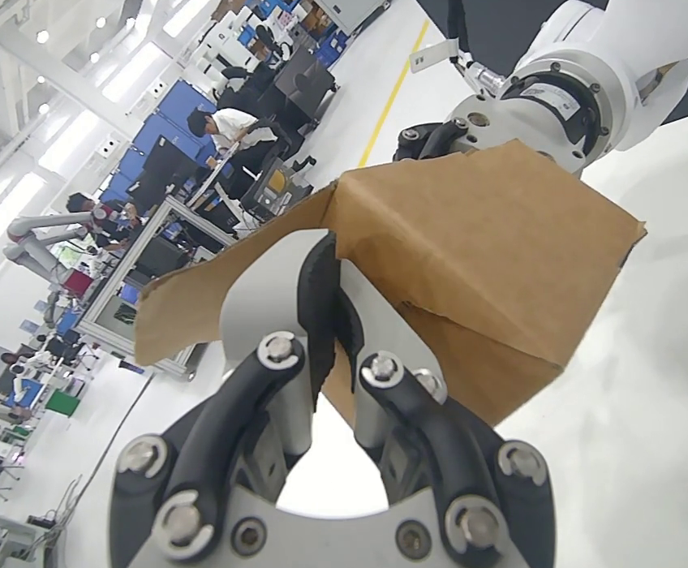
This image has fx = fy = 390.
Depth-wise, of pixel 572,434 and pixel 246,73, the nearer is pixel 572,434.
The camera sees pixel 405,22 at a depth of 376 cm.
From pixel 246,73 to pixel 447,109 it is 259 cm.
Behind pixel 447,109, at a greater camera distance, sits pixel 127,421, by 133 cm.
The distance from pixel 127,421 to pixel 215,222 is 203 cm.
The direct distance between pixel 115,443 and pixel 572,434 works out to 408 cm.
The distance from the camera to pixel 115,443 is 345 cm.
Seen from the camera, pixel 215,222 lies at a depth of 329 cm.
